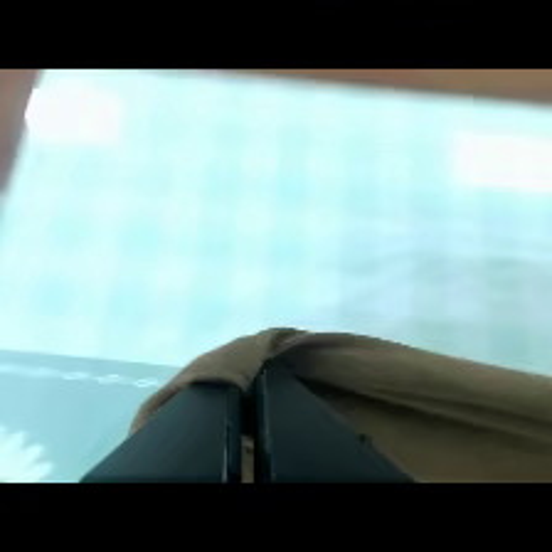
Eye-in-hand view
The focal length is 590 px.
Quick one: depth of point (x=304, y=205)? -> 60.2 cm.
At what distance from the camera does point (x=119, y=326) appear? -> 54.9 cm.
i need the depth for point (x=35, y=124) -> 63.6 cm.
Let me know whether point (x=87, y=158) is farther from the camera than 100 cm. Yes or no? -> No.
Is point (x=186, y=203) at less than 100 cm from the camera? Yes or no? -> Yes.
